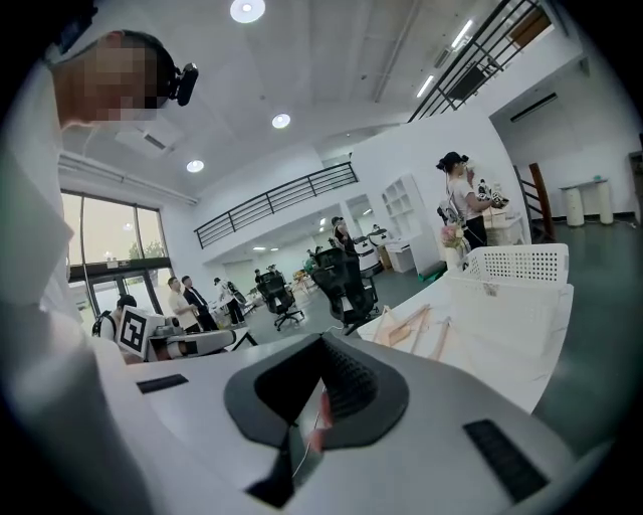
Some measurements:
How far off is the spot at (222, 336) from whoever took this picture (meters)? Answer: about 0.196 meters
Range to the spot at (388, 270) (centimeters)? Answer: about 372.7 centimeters
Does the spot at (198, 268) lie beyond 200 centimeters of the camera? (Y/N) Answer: Y
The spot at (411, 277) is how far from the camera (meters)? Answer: about 2.743 meters
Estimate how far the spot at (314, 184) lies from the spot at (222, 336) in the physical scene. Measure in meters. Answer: about 5.124 meters
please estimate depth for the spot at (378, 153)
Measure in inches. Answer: about 118.3 inches
